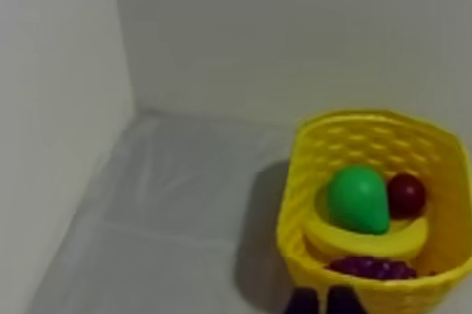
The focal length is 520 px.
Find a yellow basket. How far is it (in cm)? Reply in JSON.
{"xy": [376, 139], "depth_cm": 61.4}
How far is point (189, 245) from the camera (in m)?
0.590
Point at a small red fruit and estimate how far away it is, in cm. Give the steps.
Position in the image: (407, 196)
Endpoints: (405, 173), (408, 216)
Size in the image = sqrt((408 - 405)**2 + (216 - 173)**2) = 43 px
Actual size ~ 5.2 cm
Depth = focal length * actual size / size in the image = 520 * 5.2 / 43 = 62.9 cm
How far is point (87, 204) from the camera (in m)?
0.631
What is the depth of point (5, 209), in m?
0.465
